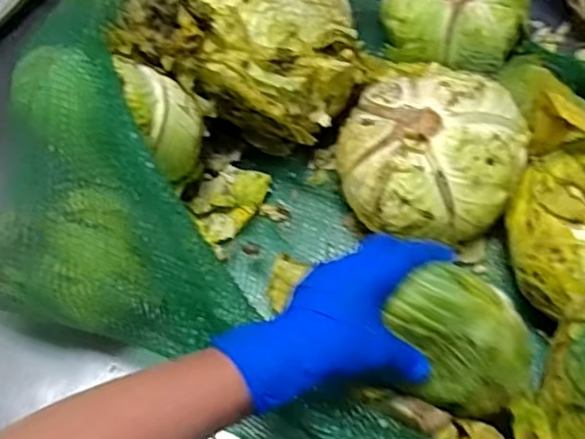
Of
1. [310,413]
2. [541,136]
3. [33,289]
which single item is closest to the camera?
[310,413]

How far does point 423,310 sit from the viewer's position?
1.411 feet

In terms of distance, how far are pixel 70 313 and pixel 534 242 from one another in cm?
39.3

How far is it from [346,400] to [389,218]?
179mm

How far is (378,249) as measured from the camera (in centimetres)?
44.9

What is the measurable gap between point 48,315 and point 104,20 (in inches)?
10.28

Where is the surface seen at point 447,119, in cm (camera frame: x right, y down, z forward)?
(13.9, -8.9, 55.4)

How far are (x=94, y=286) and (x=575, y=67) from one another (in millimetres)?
542

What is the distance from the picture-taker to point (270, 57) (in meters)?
0.58

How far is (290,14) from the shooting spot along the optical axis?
0.59 m

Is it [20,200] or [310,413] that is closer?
[310,413]

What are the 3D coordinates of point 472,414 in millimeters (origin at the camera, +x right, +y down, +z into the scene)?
(136, 147, 461)

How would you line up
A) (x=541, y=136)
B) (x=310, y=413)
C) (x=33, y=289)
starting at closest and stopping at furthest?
1. (x=310, y=413)
2. (x=33, y=289)
3. (x=541, y=136)

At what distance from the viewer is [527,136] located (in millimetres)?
570

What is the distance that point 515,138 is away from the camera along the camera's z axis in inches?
21.85

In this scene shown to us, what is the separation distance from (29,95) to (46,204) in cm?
9.4

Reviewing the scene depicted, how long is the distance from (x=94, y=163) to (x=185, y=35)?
137 mm

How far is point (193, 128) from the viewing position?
58.2 centimetres

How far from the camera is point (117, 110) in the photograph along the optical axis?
0.48 meters

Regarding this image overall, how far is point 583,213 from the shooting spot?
0.50 metres

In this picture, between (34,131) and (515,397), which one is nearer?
(515,397)

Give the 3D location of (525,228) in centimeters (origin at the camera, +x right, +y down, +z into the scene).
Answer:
(19.9, 0.8, 52.5)

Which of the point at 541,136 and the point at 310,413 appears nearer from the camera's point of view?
the point at 310,413
